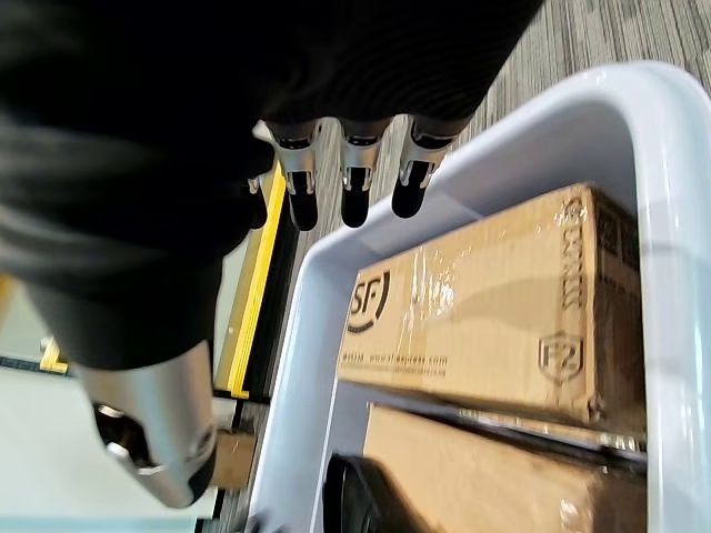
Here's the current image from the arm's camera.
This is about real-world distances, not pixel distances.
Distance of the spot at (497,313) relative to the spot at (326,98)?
23.4 centimetres
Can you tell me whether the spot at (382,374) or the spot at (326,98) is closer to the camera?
The spot at (326,98)
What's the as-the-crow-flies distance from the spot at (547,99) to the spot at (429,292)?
17.7 centimetres
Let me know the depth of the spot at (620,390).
20.8 centimetres
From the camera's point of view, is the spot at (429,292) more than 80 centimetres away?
No
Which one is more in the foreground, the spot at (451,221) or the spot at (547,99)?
The spot at (547,99)
